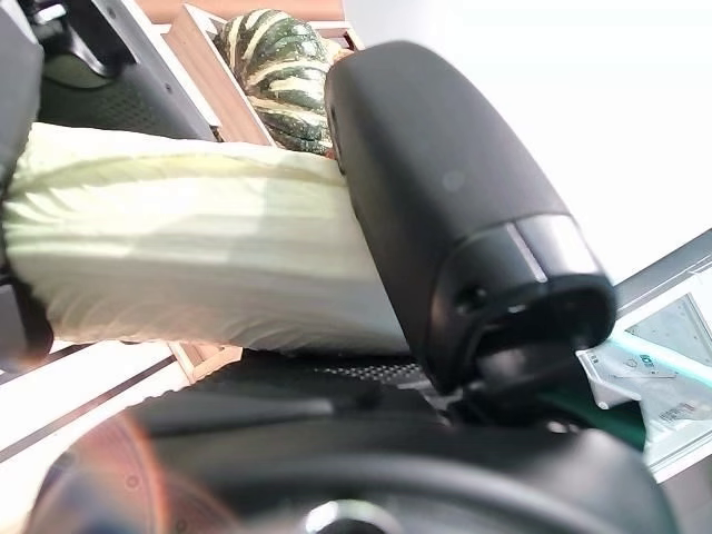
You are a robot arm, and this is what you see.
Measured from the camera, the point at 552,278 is 4.9 centimeters away.
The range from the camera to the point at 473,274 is 5.1 centimeters.
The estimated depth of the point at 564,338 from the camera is 5.7 centimeters.
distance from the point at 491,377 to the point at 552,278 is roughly 2.1 centimeters
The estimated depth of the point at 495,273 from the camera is 5.0 centimeters.
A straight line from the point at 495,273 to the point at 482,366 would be 1.9 centimeters long.
